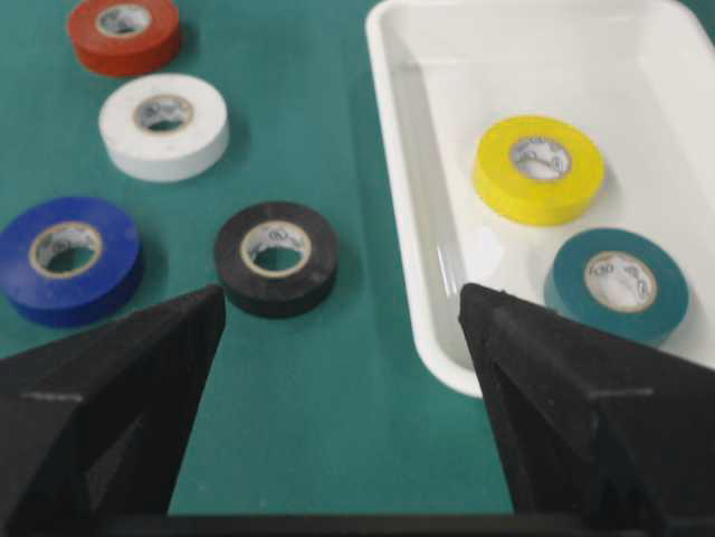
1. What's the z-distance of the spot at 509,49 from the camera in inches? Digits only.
19.6
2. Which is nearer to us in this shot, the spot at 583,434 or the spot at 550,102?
spot at 583,434
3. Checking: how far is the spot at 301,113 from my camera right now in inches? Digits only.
18.4
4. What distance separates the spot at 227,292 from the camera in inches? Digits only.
14.8
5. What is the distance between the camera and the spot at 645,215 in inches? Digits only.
16.8
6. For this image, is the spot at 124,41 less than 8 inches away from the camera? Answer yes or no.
no
